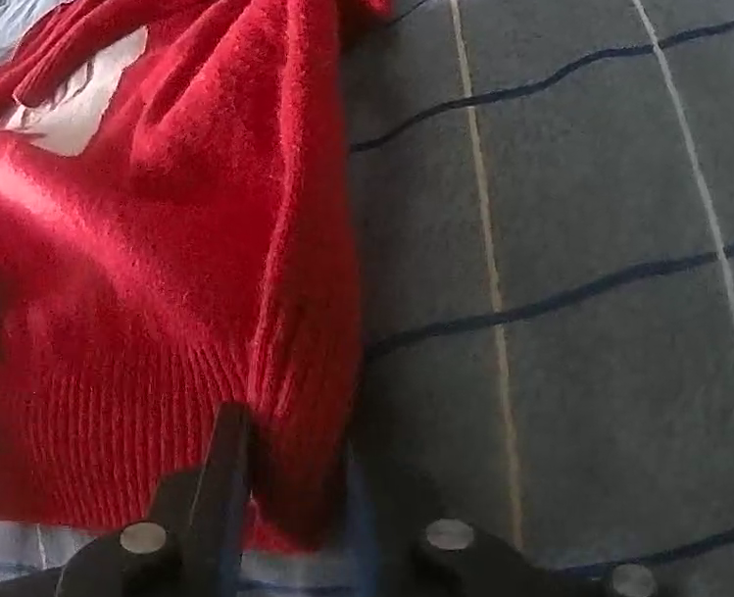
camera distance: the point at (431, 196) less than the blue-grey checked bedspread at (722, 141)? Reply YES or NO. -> NO.
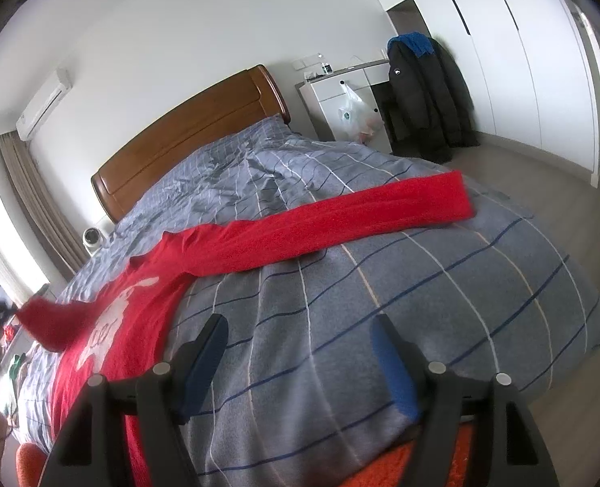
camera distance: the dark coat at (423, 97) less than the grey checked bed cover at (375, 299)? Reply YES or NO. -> NO.
